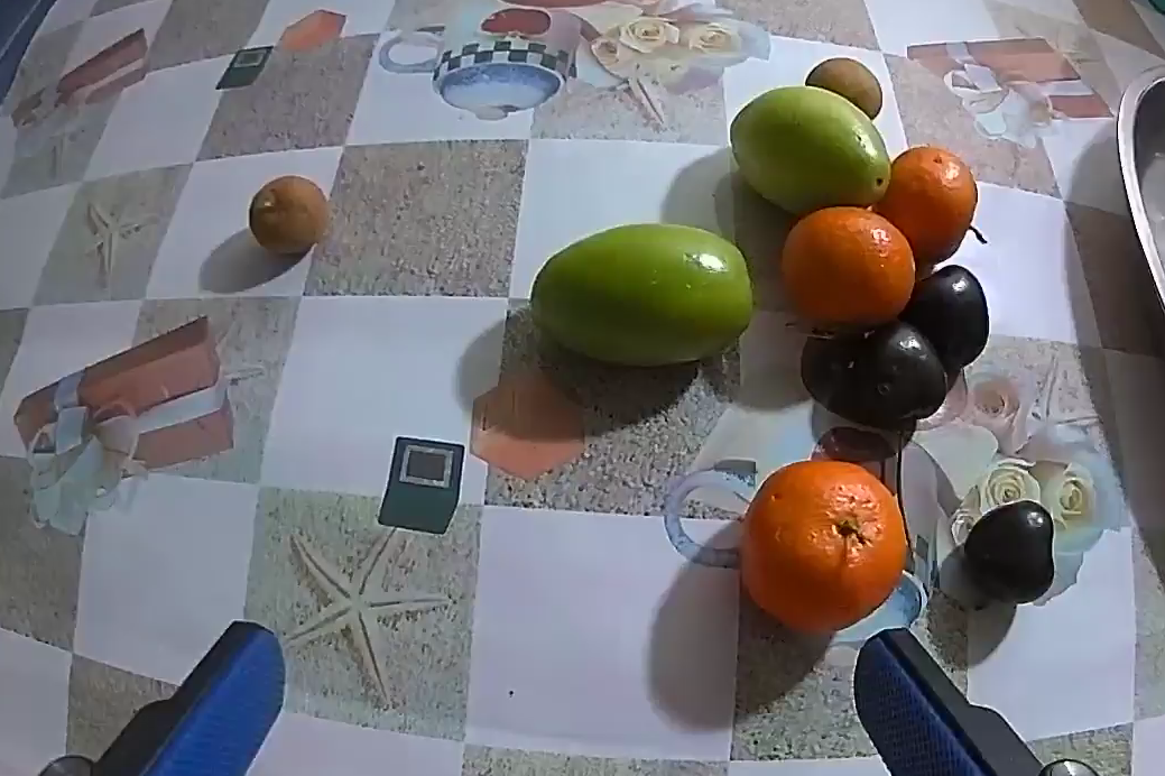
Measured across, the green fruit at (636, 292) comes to 36 mm.
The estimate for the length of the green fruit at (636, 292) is 56 mm.
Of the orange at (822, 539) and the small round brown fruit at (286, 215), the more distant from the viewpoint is the small round brown fruit.
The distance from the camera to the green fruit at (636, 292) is 164 mm.
